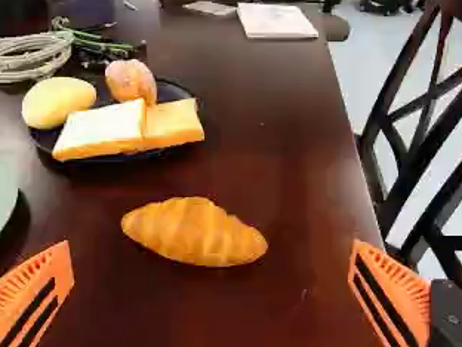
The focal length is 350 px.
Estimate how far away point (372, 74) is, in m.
2.562
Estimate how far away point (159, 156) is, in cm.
46.0
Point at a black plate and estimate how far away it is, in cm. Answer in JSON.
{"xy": [169, 91], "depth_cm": 58.9}
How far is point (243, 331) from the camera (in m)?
0.282
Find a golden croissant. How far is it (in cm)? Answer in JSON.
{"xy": [191, 232], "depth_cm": 32.0}
